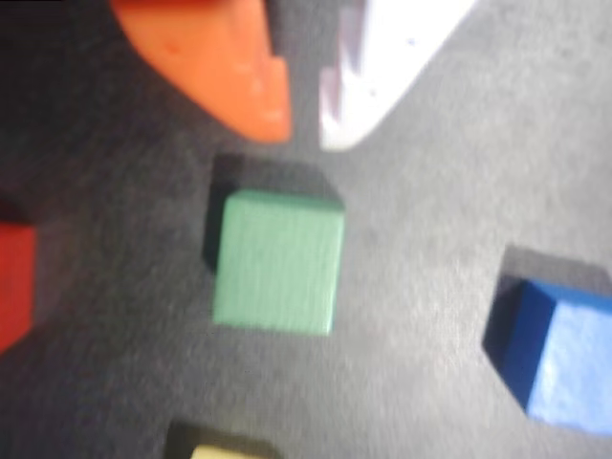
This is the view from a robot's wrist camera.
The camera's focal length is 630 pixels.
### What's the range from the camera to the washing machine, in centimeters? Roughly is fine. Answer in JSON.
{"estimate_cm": null}

### Locate a dark tabletop with one point. Answer in JSON.
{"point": [420, 240]}

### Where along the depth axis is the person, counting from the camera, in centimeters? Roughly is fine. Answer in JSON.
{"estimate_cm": null}

### Give the pixel coordinates of the green cube. Answer in JSON.
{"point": [276, 261]}

### Guess how far the point at (56, 322) is from the lens. (Unit: centimeters) Roughly is fine. Answer in JSON.
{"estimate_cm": 14}

### Find a can. Give the pixel, then the depth in centimeters. Answer in JSON.
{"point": null, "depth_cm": null}

